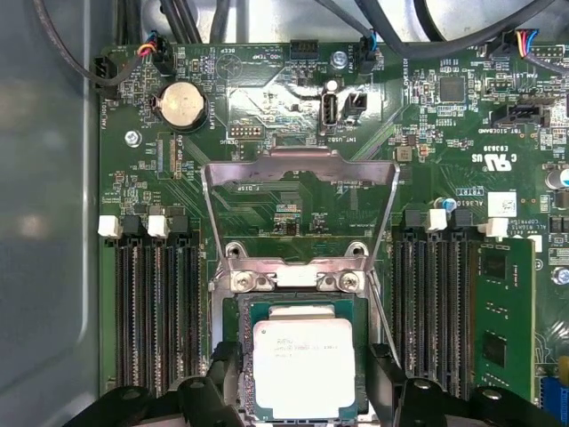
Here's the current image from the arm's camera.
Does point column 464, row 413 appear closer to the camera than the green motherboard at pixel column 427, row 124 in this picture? Yes
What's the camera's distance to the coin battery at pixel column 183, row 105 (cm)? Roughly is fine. 16 cm
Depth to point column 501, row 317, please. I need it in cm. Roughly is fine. 14 cm
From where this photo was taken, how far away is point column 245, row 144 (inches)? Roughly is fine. 6 in
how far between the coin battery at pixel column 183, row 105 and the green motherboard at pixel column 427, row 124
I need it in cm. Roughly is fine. 11 cm
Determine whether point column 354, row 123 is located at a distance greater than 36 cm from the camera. No
